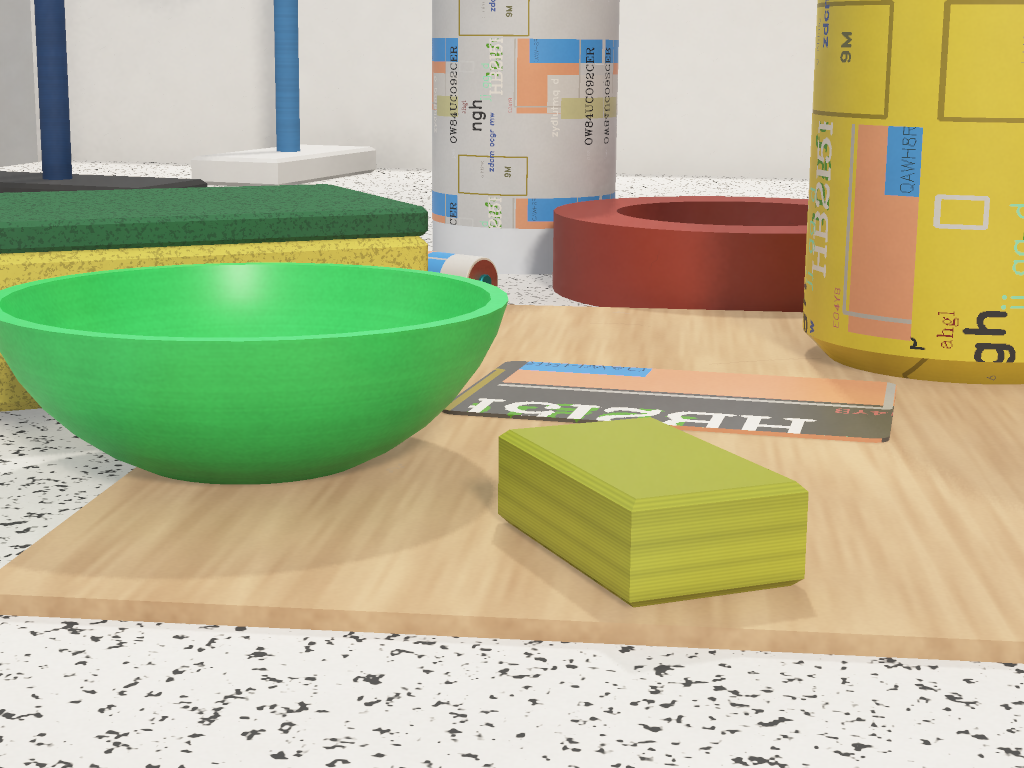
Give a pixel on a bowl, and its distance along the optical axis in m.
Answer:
[251, 382], 0.241 m

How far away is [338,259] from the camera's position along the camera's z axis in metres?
0.339

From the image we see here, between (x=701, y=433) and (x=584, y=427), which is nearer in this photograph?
(x=584, y=427)

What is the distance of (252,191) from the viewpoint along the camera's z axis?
0.380m

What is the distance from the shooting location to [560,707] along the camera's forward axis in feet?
0.607

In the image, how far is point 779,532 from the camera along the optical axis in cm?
21.5

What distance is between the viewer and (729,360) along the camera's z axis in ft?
1.237

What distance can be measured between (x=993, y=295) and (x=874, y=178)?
3.5cm

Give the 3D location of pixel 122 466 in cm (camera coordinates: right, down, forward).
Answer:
(-6.9, 1.5, 28.8)

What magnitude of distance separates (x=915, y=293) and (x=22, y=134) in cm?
317.4

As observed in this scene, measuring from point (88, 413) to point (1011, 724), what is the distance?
14.3 centimetres

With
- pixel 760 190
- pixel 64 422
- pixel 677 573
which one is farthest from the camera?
pixel 760 190

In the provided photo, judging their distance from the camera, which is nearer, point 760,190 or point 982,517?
point 982,517

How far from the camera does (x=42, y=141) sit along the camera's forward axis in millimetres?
707

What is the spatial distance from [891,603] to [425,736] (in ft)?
0.227

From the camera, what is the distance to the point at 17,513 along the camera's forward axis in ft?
0.850

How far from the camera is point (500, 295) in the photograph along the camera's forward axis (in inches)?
11.14

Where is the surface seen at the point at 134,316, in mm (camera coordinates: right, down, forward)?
(-71, -13, 308)
